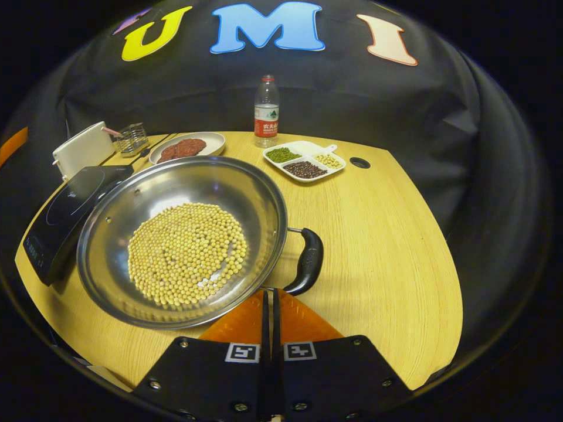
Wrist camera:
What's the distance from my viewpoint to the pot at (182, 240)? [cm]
It's about 21.5cm away.
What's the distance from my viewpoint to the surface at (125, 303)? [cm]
It's about 11.9cm away.
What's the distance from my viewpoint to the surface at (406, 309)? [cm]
It's about 17.1cm away.
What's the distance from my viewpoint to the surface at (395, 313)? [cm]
It's about 16.9cm away.
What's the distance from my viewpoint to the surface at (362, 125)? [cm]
It's about 47.7cm away.
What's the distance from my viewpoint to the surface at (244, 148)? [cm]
It's about 46.6cm away.
